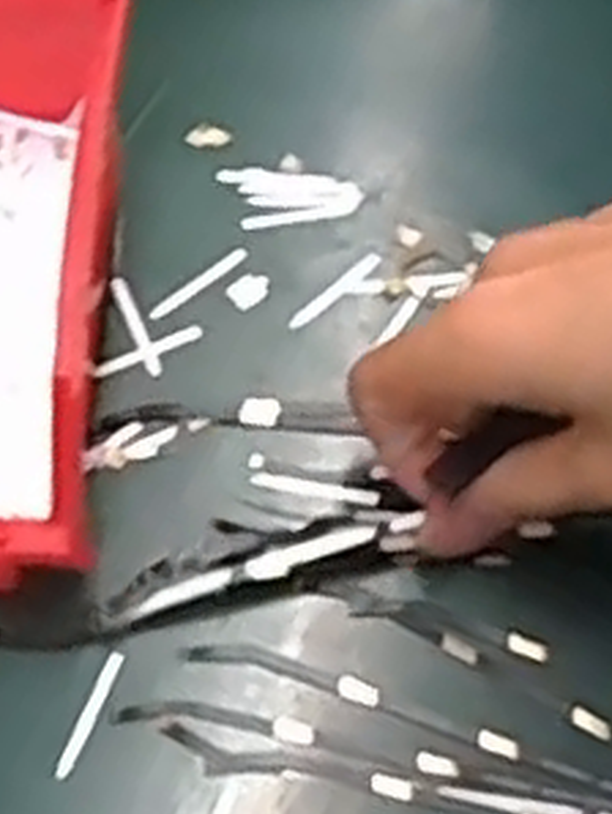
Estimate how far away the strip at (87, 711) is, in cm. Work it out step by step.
Opposite edges: (121, 652), (58, 781)
Real span ≈ 3.4 cm
Span in pixels = sqrt((121 - 58)^2 + (781 - 652)^2) = 144 px
Focal length ≈ 1540 px
Depth = focal length * real span / span in pixels = 1540 * 3.4 / 144 = 36.4 cm
